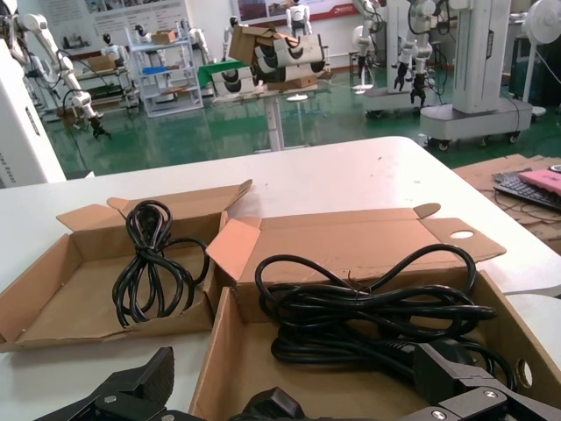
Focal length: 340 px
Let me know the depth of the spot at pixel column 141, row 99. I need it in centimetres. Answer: 519.6 centimetres.
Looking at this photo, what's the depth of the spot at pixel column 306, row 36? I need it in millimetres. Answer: 1726 millimetres.
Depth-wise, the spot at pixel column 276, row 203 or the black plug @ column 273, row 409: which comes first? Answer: The black plug @ column 273, row 409.
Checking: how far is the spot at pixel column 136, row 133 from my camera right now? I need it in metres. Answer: 4.306 metres.
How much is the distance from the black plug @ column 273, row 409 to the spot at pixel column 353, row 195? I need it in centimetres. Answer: 41.8 centimetres.
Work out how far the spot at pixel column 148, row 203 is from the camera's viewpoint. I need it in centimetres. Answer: 48.3 centimetres.
